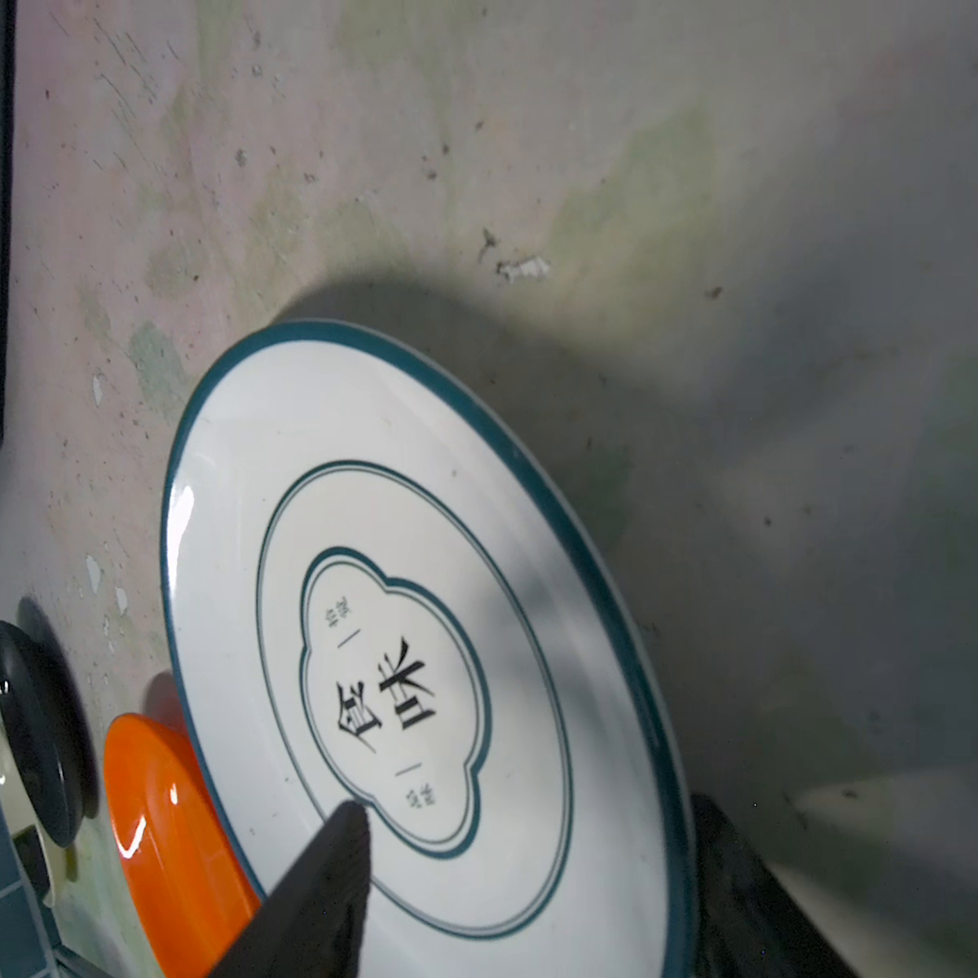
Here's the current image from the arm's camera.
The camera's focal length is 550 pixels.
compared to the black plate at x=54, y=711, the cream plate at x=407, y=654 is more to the right in this shot.
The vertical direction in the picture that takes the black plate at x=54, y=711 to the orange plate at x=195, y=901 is down.
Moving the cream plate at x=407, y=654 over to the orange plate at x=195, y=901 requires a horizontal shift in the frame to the left.
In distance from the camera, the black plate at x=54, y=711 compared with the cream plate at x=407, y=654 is farther.
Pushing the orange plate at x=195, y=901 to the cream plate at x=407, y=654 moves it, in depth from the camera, closer
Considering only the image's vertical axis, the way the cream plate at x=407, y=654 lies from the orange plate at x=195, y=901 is up.
